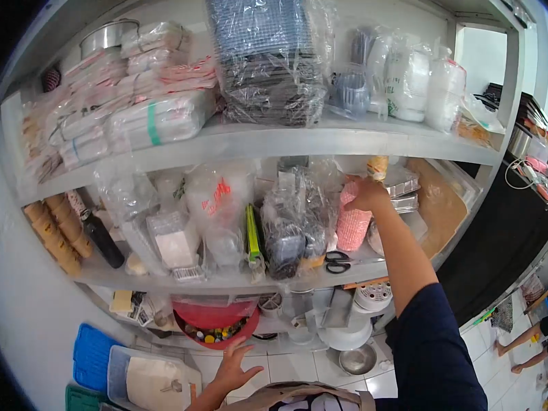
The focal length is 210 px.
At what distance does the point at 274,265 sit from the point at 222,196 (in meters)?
0.26

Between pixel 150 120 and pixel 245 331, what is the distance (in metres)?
0.76

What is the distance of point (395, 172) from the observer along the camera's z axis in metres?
0.56

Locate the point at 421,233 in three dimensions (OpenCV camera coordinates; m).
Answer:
(0.460, 0.085, 0.538)

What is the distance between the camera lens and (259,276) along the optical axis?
1.745 ft

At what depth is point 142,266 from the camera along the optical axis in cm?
52.9

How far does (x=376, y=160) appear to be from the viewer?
54.1 cm

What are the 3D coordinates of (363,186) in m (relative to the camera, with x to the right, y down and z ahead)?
(0.215, -0.046, 0.477)

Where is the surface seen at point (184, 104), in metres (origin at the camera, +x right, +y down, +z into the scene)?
(-0.124, -0.137, 0.245)

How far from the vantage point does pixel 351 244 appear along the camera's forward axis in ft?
1.97

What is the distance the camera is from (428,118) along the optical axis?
33.2cm

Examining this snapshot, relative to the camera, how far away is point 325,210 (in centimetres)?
56.0

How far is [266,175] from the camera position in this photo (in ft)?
2.25

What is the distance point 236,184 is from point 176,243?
237 mm

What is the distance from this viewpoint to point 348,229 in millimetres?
573

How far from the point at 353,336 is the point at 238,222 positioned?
107.9 cm

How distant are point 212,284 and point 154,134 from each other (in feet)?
1.48

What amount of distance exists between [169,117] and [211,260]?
40.7cm
